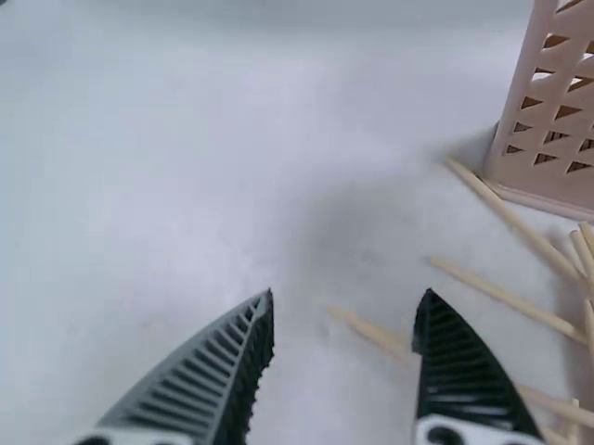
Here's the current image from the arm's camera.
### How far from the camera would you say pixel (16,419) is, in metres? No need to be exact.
approx. 0.20 metres

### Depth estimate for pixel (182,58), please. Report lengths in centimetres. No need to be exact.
approx. 37 centimetres

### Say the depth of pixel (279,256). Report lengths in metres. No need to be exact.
approx. 0.23 metres

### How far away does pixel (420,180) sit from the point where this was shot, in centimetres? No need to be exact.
approx. 25 centimetres

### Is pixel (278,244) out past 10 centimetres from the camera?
yes

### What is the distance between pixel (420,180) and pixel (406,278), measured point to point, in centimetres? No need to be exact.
approx. 7 centimetres

